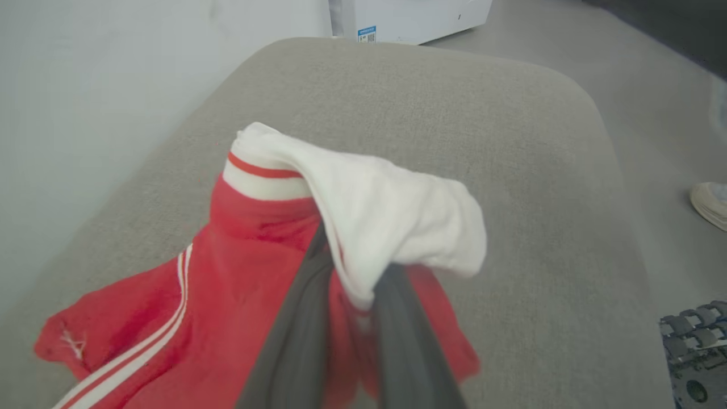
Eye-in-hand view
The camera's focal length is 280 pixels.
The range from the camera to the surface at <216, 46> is 495 mm.
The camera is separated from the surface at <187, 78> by 461 mm.
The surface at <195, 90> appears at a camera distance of 482 mm.
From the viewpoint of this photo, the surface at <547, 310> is 197 mm away.
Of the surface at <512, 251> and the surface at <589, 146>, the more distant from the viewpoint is the surface at <589, 146>.
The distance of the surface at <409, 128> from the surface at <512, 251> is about 162 mm.
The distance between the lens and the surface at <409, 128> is 309 mm.
